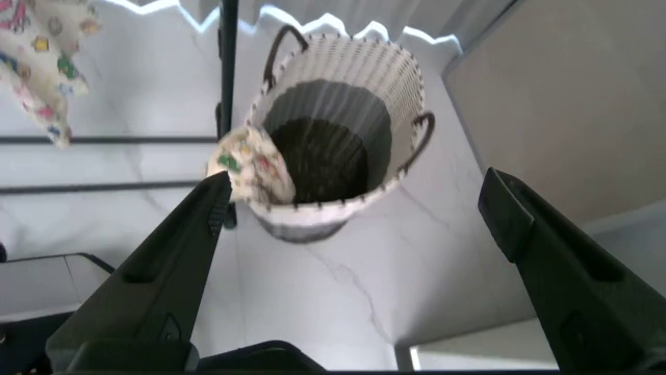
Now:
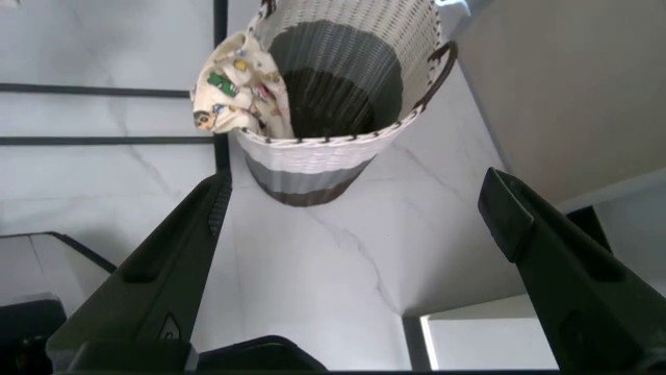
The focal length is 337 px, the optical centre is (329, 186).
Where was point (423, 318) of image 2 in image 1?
[412, 349]
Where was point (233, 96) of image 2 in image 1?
[239, 173]
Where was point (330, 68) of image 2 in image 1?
[326, 116]
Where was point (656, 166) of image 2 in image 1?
[629, 206]
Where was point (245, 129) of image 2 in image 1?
[249, 199]
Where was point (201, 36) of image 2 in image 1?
[209, 85]
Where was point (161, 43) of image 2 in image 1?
[173, 93]
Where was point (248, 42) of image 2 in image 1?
[251, 135]
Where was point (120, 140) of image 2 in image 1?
[136, 185]
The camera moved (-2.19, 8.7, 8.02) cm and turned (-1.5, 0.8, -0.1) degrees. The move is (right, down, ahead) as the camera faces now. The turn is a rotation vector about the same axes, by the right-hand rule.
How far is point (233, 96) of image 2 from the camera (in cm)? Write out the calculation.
In image 1: (239, 173)
Lens distortion: small
Corrected for the turn = (239, 173) rotated by (1.5, -0.8, 0.1) degrees = (234, 164)
Disparity in y = 164 - 96 = 68 px
Pixels from centre = 164 - 186 = -22 px
Depth = (focal length · move down - pixels from centre · move ahead) / disparity = (337 · 8.7 - (-22) · 8.02) / 68 = (2931.9 - (-176.44)) / 68 = 3108.34 / 68 = 45.7 cm
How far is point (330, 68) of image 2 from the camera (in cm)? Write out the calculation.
In image 1: (326, 116)
Lens distortion: small
Corrected for the turn = (326, 116) rotated by (1.5, -0.8, 0.1) degrees = (321, 107)
Disparity in y = 107 - 68 = 39 px
Pixels from centre = 107 - 186 = -79 px
Depth = (focal length · move down - pixels from centre · move ahead) / disparity = (337 · 8.7 - (-79) · 8.02) / 39 = (2931.9 - (-633.58)) / 39 = 3565.48 / 39 = 91.4 cm
